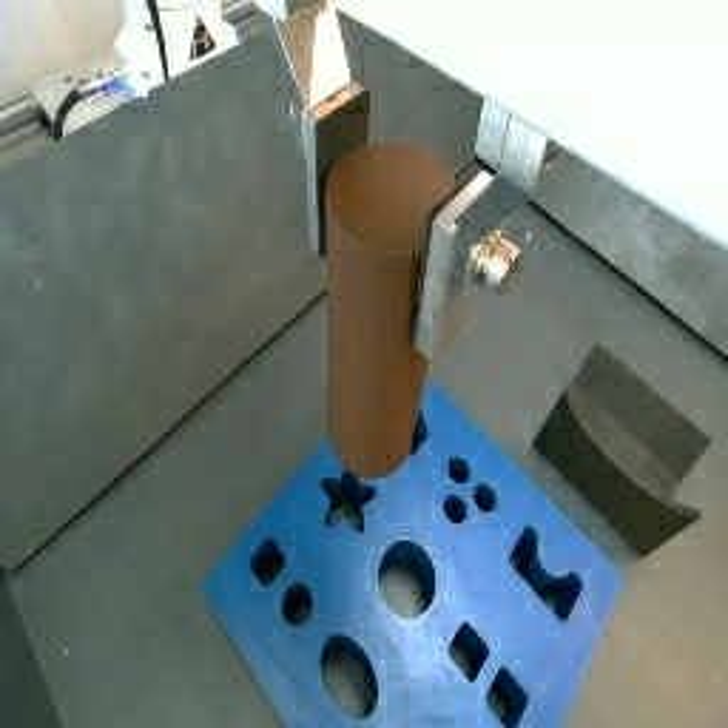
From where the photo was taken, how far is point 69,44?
69.7 cm

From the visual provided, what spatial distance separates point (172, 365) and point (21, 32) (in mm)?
540

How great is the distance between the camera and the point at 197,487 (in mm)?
408

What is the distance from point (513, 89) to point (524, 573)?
35.0cm

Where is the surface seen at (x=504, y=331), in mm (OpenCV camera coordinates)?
(170, -31, 506)

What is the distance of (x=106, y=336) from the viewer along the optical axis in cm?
38.6

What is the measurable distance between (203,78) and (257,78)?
0.06m

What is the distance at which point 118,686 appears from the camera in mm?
335

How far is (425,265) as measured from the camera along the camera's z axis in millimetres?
125

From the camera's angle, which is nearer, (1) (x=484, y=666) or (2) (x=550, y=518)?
(1) (x=484, y=666)

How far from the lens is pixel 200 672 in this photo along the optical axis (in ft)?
1.12

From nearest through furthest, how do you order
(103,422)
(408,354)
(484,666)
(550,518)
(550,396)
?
(408,354), (484,666), (550,518), (103,422), (550,396)

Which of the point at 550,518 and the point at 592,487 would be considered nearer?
the point at 550,518

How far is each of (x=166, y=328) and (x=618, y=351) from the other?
48.4 cm

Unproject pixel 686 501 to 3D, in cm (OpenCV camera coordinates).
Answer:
(31.7, 9.7, 42.1)

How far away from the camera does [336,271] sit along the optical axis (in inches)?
5.49

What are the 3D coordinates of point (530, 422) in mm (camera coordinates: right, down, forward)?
(179, 42, 454)

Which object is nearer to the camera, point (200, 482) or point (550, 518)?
point (550, 518)

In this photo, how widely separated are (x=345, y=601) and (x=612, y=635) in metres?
0.23

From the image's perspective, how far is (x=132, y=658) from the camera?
344mm

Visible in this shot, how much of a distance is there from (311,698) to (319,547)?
0.250 feet

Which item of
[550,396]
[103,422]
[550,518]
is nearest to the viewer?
[550,518]

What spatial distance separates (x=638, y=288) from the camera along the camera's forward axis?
0.55 metres
